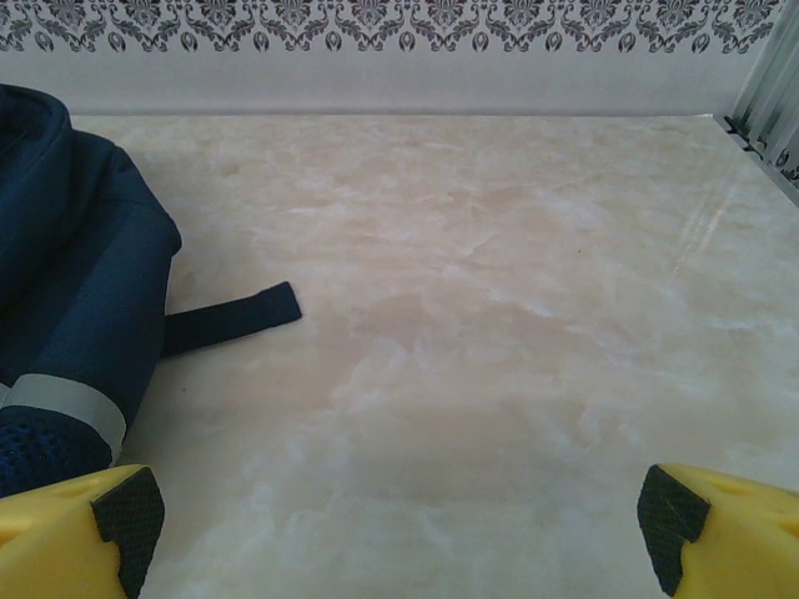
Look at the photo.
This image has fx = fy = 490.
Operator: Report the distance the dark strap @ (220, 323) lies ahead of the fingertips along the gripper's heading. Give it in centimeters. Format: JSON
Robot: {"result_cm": 14.3}
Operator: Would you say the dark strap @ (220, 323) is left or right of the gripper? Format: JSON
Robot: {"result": "left"}
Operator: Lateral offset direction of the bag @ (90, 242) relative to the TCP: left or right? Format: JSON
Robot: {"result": "left"}
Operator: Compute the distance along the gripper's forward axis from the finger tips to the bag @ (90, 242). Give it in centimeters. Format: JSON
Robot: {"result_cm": 10.7}
